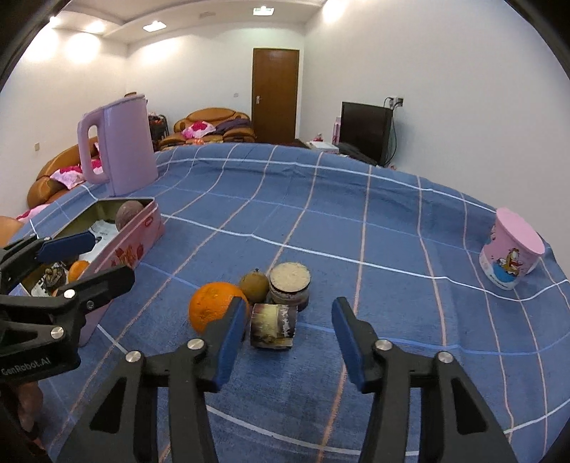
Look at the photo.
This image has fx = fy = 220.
**Question:** The pink tin near (132, 246) and the blue checked tablecloth near (374, 249): which of them is farther from the lens?
**Answer:** My answer is the blue checked tablecloth.

**Question:** Checking: how far is the small brownish fruit near (254, 286) from my camera right now in inches?
**Answer:** It's about 6.9 inches away.

**Question:** How far is the short dark cylinder near (273, 326) from me, looking through this camera in inches?
**Answer:** Depth: 5.4 inches.

**Question:** Looking from the camera, how much further away is point (306, 80) than point (166, 313) in inches?
**Answer:** Looks like 117.8 inches.

**Question:** Okay, point (323, 351) versus point (213, 137): which one's closer to the camera?
**Answer:** Point (323, 351) is closest.

**Question:** Has point (243, 198) got more than 17 inches of space between it and the camera? Write 1 for yes and 0 for no.
**Answer:** 0

**Question:** Tell me the distance between the camera and point (295, 168). Report lengths in inches.
**Answer:** Around 14.1 inches.

